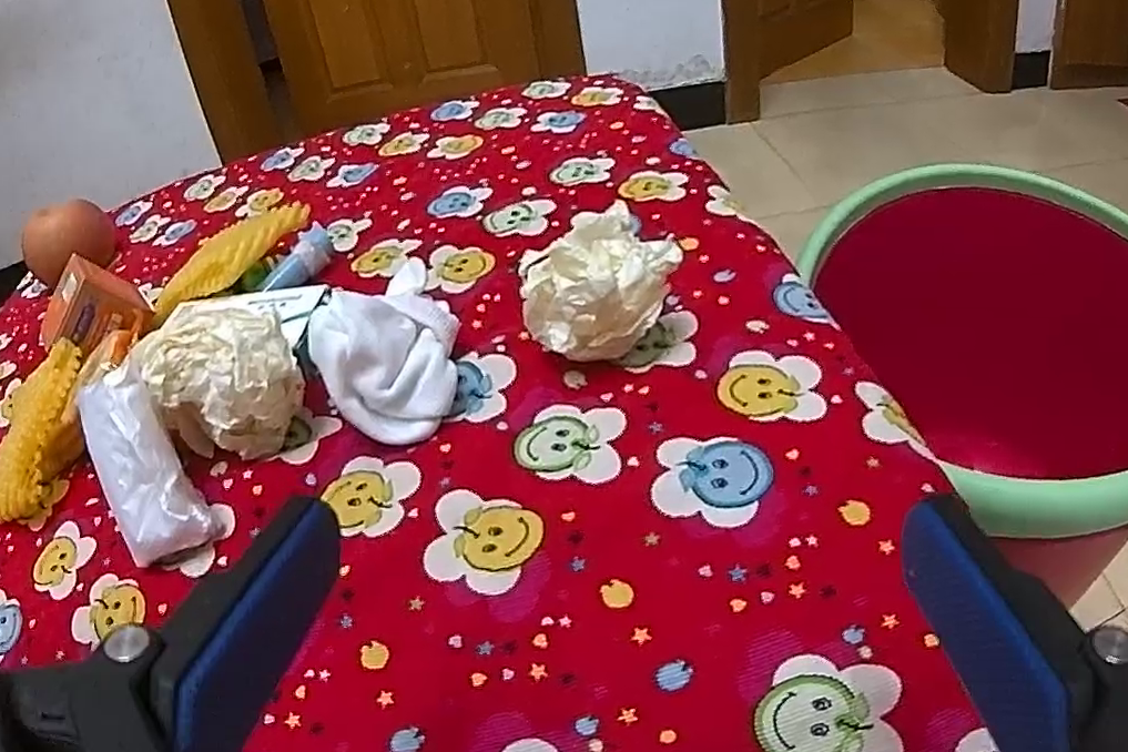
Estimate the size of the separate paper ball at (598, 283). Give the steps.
True span ≈ 5.3 cm
Endpoints: (539, 342), (642, 240)
Span in the image = √((642 − 539)² + (342 − 240)²) = 145 px
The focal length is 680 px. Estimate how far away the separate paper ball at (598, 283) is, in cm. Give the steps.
Depth = focal length × true span ÷ span in the image = 680 × 5.3 ÷ 145 = 24.9 cm
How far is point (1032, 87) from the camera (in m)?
1.855
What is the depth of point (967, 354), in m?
0.435
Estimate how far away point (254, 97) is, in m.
1.599
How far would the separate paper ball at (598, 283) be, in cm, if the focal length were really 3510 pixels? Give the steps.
Depth = focal length × true span ÷ span in the image = 3510 × 5.3 ÷ 145 = 128.3 cm
